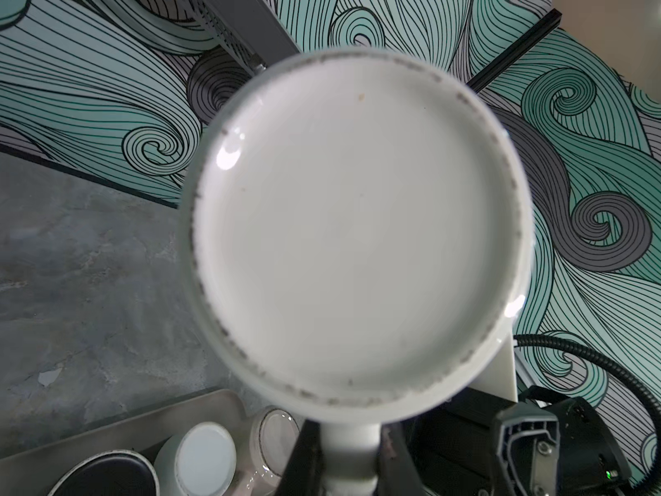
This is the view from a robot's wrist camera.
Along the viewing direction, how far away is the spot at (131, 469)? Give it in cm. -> 24.3 centimeters
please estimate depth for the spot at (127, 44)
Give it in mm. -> 425 millimeters
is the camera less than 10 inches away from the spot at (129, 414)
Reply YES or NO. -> NO
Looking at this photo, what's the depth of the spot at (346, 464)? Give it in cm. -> 6.7 centimeters
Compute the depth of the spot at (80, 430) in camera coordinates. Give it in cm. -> 30.9 centimeters
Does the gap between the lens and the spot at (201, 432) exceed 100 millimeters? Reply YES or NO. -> YES
